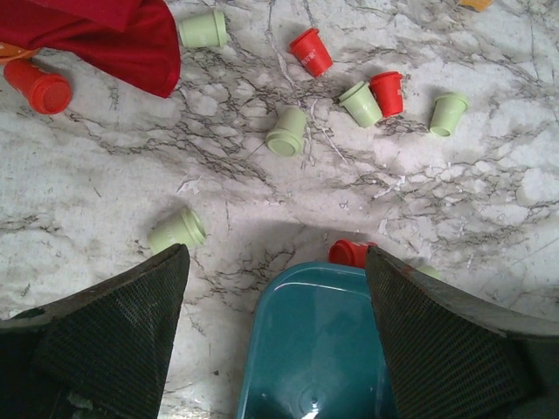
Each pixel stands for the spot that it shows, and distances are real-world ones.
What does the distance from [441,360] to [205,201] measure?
0.271 metres

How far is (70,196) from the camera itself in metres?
0.293

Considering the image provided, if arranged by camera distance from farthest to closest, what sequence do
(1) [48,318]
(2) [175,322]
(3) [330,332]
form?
(3) [330,332] > (2) [175,322] > (1) [48,318]

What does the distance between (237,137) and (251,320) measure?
17.6cm

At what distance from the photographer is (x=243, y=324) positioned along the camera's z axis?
0.312m

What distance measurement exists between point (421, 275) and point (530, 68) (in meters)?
0.506

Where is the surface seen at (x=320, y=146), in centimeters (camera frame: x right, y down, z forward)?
(4.3, -6.8, 36.0)

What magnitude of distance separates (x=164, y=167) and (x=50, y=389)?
270mm

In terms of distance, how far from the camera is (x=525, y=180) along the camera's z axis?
423 mm

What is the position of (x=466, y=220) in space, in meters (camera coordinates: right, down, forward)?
(0.216, 0.011, 0.392)

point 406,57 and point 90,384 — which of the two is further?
point 406,57

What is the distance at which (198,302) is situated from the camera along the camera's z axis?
12.03 inches

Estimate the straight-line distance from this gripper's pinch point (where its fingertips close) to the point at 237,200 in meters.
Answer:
0.185

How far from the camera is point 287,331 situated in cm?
31.7

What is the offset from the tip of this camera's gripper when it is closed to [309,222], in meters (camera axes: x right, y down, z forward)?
(0.037, -0.007, 0.194)

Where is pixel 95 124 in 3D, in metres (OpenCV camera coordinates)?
(-0.167, -0.079, 0.308)

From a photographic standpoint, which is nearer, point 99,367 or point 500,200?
point 99,367

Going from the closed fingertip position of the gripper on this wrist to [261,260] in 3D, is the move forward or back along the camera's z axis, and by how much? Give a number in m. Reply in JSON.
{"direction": "forward", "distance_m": 0.176}

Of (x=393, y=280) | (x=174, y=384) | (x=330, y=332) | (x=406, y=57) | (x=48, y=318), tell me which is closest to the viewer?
(x=48, y=318)

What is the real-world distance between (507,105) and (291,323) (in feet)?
1.276

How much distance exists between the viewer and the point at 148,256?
11.86 inches

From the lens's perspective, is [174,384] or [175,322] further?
[174,384]

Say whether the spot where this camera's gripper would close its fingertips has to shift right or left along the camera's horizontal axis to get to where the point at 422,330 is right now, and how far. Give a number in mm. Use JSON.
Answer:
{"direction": "right", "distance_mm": 43}

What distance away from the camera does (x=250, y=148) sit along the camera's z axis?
34.0 cm

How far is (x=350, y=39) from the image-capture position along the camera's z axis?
392 millimetres

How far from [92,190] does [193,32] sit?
6.82 inches

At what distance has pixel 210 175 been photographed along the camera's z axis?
1.072ft
